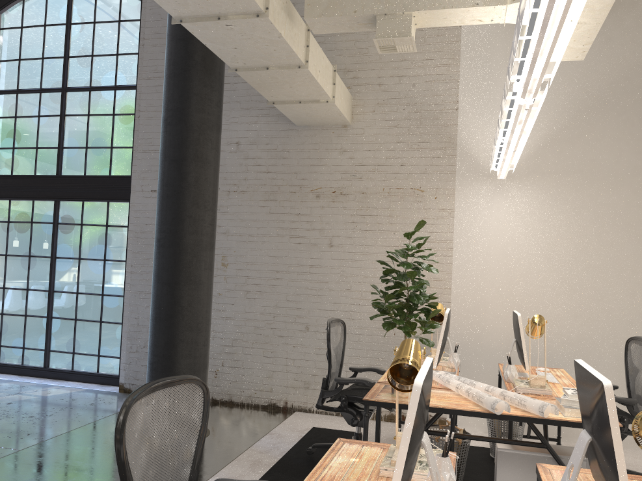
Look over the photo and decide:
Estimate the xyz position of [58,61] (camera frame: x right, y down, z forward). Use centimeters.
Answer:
(-333, -228, 734)

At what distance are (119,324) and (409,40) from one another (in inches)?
196

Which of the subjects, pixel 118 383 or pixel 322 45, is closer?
pixel 322 45

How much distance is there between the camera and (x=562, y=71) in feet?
18.1

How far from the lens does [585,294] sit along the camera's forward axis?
5.36m

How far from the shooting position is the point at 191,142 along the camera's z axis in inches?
193

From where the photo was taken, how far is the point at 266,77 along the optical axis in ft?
15.2

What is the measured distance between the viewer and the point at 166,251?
4.87m

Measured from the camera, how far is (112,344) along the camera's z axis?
22.7 ft

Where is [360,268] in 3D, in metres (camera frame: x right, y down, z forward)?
(0.41, 0.28, 5.89)

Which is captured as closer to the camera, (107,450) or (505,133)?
(505,133)

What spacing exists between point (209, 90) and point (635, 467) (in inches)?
186

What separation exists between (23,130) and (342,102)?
445 cm

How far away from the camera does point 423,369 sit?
5.58 ft

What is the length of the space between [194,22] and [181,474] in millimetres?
2675

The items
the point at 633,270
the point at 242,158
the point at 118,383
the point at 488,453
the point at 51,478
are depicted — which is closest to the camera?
the point at 51,478

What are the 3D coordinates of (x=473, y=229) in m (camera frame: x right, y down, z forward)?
(1.49, -0.10, 5.64)

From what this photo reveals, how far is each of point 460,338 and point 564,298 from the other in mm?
1036

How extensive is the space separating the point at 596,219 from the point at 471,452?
2426 millimetres

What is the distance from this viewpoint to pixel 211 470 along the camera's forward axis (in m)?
4.16

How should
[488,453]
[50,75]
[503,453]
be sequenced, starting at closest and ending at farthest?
[503,453] → [488,453] → [50,75]

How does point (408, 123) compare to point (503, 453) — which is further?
point (408, 123)

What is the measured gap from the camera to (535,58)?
2.38 m
